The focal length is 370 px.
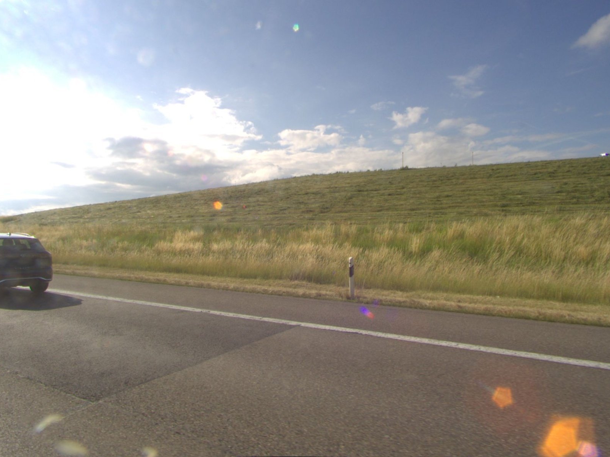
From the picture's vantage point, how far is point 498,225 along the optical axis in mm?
22532

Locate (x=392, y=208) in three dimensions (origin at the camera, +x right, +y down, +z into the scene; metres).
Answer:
(8.26, -1.86, 35.96)

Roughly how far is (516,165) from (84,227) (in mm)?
68161

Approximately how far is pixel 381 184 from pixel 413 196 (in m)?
16.3

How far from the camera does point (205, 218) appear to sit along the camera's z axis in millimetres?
43571

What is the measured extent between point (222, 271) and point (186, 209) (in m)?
42.2

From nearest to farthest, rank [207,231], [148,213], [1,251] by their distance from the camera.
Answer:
[1,251], [207,231], [148,213]

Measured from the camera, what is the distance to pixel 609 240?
16.9m

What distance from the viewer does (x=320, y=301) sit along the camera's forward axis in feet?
30.4

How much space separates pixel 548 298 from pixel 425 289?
3.04m

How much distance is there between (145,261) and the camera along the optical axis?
731 inches

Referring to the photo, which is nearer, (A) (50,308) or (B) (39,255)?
(A) (50,308)

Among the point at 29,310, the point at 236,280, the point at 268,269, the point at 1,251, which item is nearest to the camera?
the point at 29,310

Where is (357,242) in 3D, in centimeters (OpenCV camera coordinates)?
(298, 75, 2178)

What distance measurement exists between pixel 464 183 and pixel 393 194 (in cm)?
1062

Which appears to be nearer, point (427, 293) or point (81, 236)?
point (427, 293)

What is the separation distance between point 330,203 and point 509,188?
18956mm

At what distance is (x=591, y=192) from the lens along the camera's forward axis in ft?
106

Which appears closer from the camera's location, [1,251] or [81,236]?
[1,251]

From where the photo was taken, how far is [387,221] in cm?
3035

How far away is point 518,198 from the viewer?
110ft

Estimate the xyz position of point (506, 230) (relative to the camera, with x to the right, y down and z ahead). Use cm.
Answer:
(962, 8, 1847)

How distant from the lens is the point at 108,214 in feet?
193
